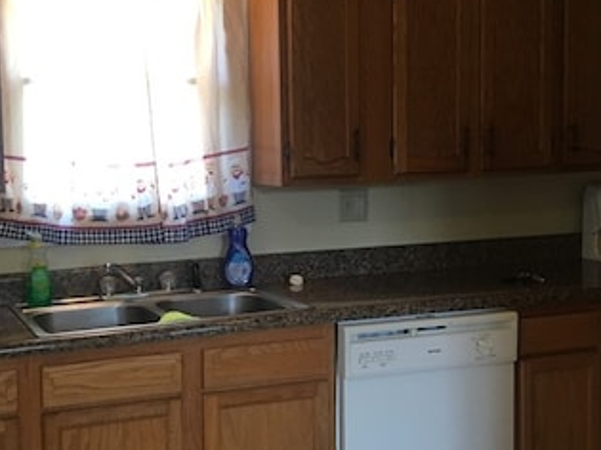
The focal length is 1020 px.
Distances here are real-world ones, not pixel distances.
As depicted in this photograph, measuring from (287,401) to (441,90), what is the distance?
3.94 ft

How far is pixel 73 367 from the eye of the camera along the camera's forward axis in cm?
275

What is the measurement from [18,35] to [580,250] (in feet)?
7.59

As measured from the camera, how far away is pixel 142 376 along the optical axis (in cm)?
284

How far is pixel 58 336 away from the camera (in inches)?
108

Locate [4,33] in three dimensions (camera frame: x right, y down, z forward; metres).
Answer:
(-0.92, -0.60, 3.14)

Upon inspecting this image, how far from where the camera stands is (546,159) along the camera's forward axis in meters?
3.70

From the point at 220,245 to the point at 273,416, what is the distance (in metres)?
0.74

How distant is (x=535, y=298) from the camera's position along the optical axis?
11.0 ft

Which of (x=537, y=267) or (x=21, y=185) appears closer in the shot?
(x=21, y=185)

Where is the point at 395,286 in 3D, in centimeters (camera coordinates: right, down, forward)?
(32, 21, 347)

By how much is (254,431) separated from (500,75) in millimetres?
1515

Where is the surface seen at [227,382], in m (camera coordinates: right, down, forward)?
(-0.21, 0.46, 2.96)

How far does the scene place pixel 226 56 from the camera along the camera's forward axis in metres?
3.47

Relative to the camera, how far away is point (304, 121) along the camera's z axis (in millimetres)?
3333

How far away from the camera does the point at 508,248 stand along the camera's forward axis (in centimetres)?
400

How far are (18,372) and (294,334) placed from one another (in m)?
0.82

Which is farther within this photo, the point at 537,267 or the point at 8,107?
the point at 537,267

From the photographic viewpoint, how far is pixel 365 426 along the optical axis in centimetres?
312

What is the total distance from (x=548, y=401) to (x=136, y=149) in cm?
159
